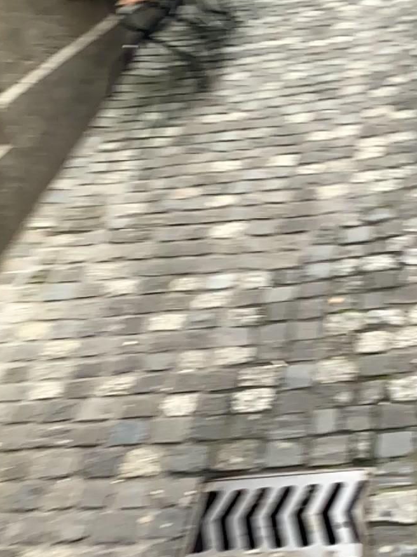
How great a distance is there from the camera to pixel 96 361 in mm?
2826

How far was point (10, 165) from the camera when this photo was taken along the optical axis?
359 cm

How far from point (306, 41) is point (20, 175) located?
194cm

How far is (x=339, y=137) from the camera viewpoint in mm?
3899

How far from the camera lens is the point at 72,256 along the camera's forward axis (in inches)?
135

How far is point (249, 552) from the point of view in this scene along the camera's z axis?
6.76 ft

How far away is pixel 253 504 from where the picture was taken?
7.19ft

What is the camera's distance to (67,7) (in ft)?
14.7

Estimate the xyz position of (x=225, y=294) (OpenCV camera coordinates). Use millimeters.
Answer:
(50, 49, 3017)

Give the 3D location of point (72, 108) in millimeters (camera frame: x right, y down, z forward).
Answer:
(-578, -721, 4373)

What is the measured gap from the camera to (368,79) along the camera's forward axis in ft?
14.3

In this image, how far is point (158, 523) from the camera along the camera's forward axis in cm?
220

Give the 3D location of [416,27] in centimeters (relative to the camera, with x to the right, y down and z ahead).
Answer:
(97, -117, 484)
